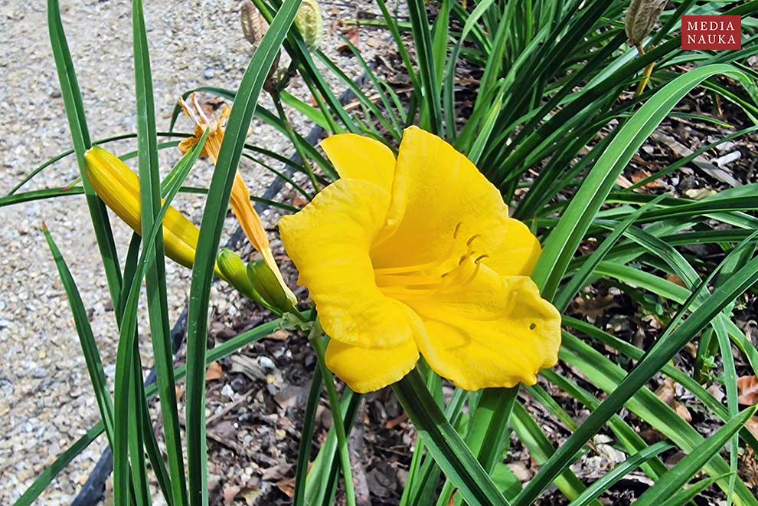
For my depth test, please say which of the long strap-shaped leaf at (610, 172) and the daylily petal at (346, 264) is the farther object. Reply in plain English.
For the long strap-shaped leaf at (610, 172) versus the daylily petal at (346, 264), the deeper object is the long strap-shaped leaf.
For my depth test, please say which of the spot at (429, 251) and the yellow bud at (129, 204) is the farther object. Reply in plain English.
For the spot at (429, 251) versus the yellow bud at (129, 204), the deeper object is the spot at (429, 251).
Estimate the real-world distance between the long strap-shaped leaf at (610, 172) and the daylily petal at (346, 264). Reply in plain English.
The actual distance between the long strap-shaped leaf at (610, 172) and the daylily petal at (346, 264) is close to 8.8cm.
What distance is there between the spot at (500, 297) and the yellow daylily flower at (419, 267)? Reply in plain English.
The distance separating the spot at (500, 297) and the yellow daylily flower at (419, 267) is roughly 2.5cm.
